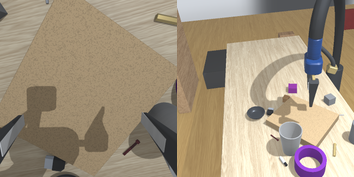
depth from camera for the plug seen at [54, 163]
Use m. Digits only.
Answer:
0.282
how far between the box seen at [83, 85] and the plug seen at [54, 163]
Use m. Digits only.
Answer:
0.161
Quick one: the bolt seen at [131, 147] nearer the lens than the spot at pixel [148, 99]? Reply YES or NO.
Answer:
NO
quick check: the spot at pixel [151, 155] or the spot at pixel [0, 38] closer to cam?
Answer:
spot at pixel [0, 38]
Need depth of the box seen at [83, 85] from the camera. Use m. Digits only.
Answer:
0.225
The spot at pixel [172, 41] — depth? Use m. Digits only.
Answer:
0.238
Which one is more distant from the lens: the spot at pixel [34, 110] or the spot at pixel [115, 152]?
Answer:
spot at pixel [115, 152]
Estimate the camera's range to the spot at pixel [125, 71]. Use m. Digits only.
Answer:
0.220
